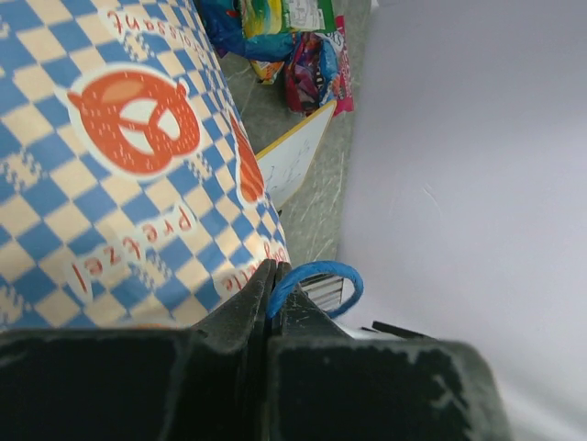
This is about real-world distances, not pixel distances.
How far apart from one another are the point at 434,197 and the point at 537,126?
250mm

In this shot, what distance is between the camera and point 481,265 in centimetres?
80.4

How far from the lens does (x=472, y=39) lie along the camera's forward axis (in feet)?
2.625

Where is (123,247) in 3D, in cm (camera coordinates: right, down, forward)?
(-7.2, 1.0, 15.2)

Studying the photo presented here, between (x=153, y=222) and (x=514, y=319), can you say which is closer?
(x=153, y=222)

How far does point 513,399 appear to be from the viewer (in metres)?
0.776

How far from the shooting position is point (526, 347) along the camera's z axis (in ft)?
2.484

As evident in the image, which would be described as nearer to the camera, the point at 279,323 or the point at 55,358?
the point at 55,358

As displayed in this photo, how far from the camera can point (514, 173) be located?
76.2 cm

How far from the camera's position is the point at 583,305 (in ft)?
2.288

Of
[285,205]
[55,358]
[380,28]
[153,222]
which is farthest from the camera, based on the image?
[380,28]

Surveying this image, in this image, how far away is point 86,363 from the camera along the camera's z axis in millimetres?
34

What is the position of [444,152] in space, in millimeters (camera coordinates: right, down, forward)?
(358, -168, 842)

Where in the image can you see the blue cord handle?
[323,268]

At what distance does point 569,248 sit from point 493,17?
20.27 inches

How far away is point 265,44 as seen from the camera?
50.7cm

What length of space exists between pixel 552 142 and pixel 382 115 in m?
0.377

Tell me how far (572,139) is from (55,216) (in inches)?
34.43
